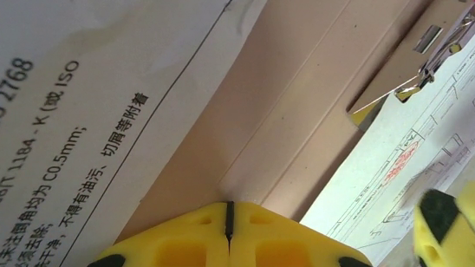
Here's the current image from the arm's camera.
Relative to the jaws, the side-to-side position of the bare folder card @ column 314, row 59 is 0.02 m right.
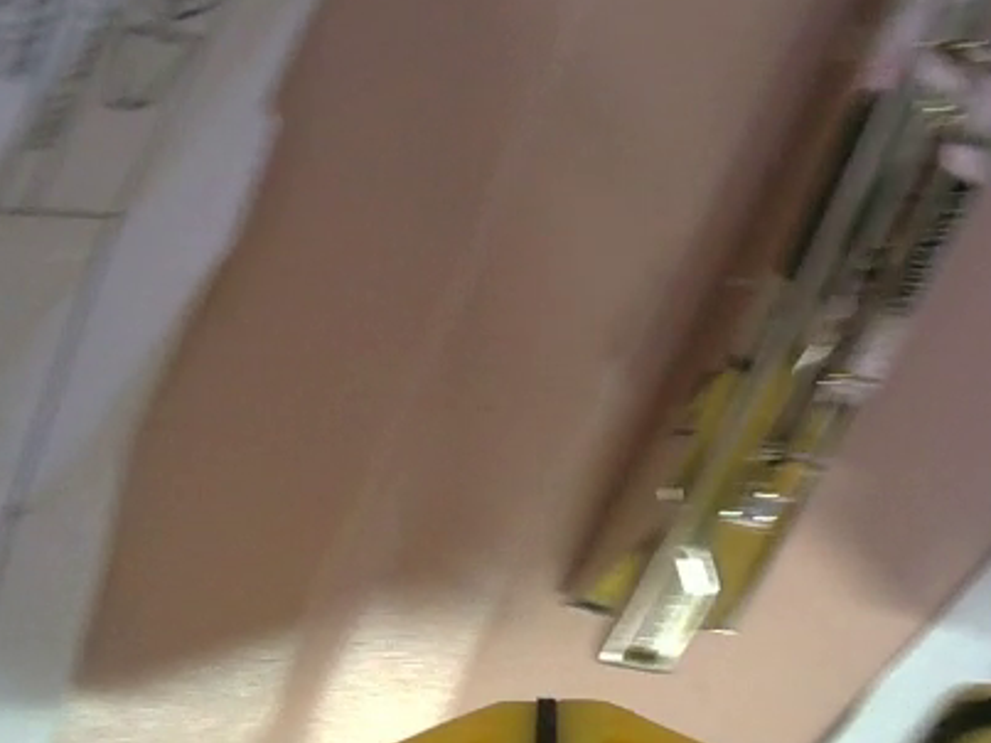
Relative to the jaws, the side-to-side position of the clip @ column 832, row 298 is 0.03 m right.
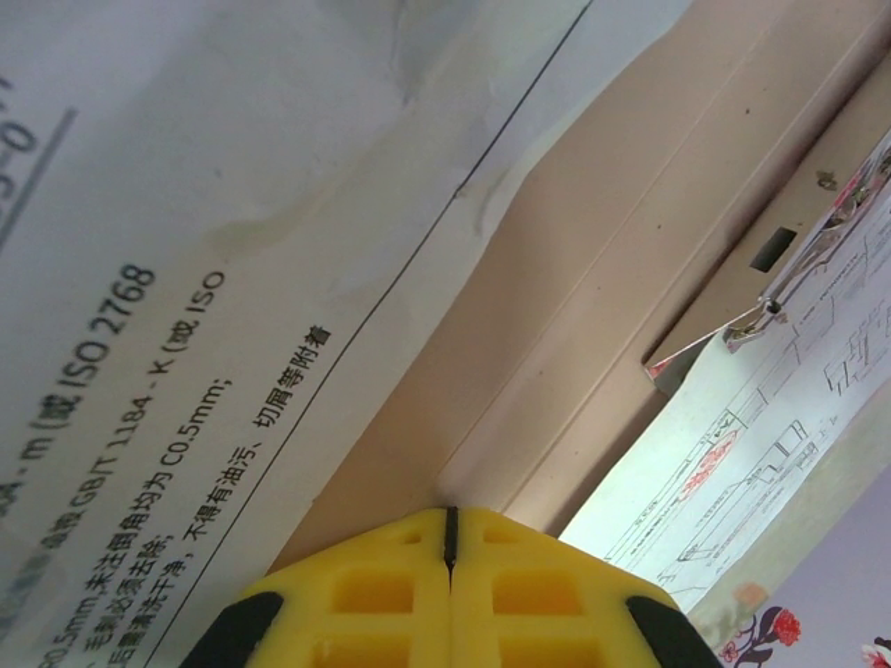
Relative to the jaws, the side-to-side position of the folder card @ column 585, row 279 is 0.02 m right.
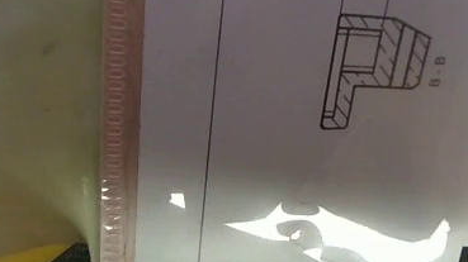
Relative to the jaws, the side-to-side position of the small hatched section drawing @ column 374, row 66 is 0.02 m right.
